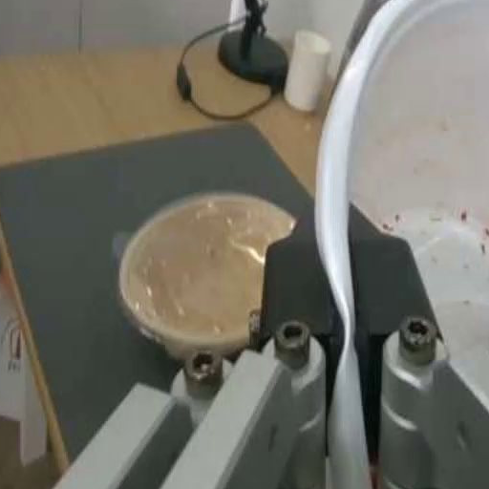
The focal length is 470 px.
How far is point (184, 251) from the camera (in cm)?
50.2
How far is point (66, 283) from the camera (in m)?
0.505
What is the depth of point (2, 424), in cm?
128.1
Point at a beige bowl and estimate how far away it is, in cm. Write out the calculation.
Pixel: (191, 268)
Edge pixels: (165, 347), (227, 193)
Size in the image = √((227 - 165)² + (347 - 193)²) = 166 px
True size ≈ 17.9 cm
Distance from the camera = focal length × true size / size in the image = 470 × 17.9 / 166 = 50.7 cm
